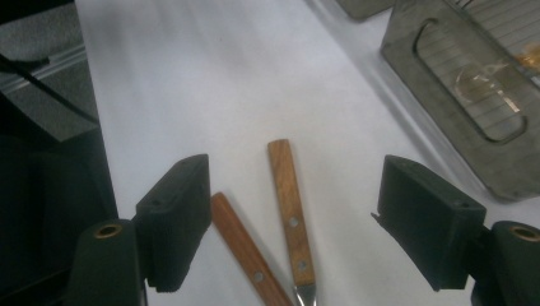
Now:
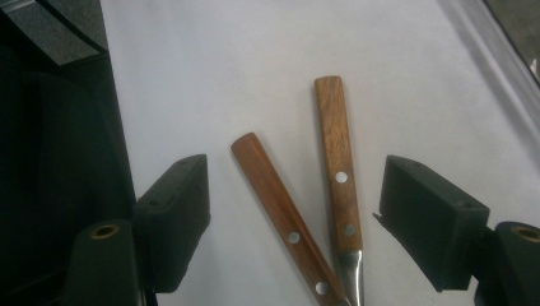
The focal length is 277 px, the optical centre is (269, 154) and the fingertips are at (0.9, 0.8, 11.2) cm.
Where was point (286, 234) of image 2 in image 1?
[252, 275]
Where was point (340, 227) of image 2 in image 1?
[295, 264]
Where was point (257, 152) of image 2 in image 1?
[225, 208]
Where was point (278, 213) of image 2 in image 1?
[244, 257]
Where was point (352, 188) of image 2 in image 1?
[302, 230]
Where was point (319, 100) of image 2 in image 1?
[271, 159]
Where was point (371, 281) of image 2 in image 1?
out of view
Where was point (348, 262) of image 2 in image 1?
[305, 293]
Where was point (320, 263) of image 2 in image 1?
[281, 297]
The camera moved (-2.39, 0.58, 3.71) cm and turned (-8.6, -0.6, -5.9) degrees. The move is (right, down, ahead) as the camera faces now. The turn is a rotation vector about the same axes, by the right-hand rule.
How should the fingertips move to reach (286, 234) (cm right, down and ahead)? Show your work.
Same point in image 1: (252, 275)
Lens distortion: small
With the camera's turn undone = (252, 275) rotated by (8.6, 0.6, 5.9) degrees = (246, 226)
Parallax in x = 246 − 286 = -40 px
Pixels from centre = 246 − 269 = -23 px
Depth = (focal length × move right − pixels from centre × move ahead) / parallax = (277 × (-2.39) − (-23) × 3.71) / (-40) = (-662.03 − (-85.33)) / (-40) = -576.7 / (-40) = 14.4 cm
Right of the camera = (x − centre x) × depth / focal length = (286 − 269) × 14.4 / 277 = 0.9 cm
Down from the camera = (y − centre y) × depth / focal length = (234 − 154) × 14.4 / 277 = 4.2 cm
Offset = (right, down, depth) − fingertips = (0.9, 4.2, 14.4) − (0.9, 0.8, 11.2) = (0.0, 3.4, 3.2) cm
If I closed now, would that point be between the fingertips? no
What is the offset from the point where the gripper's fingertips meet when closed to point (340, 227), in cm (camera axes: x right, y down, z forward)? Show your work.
Same point in image 1: (295, 264)
Lens distortion: small
With the camera's turn undone = (295, 264) rotated by (8.6, 0.6, 5.9) degrees = (288, 220)
Parallax in x = 288 − 340 = -52 px
Pixels from centre = 288 − 269 = 19 px
Depth = (focal length × move right − pixels from centre × move ahead) / parallax = (277 × (-2.39) − 19 × 3.71) / (-52) = (-662.03 − 70.49) / (-52) = -732.52 / (-52) = 14.1 cm
Right of the camera = (x − centre x) × depth / focal length = (340 − 269) × 14.1 / 277 = 3.6 cm
Down from the camera = (y − centre y) × depth / focal length = (227 − 154) × 14.1 / 277 = 3.7 cm
Offset = (right, down, depth) − fingertips = (3.6, 3.7, 14.1) − (0.9, 0.8, 11.2) = (2.7, 2.9, 2.9) cm
If I closed now, would that point be between the fingertips? no
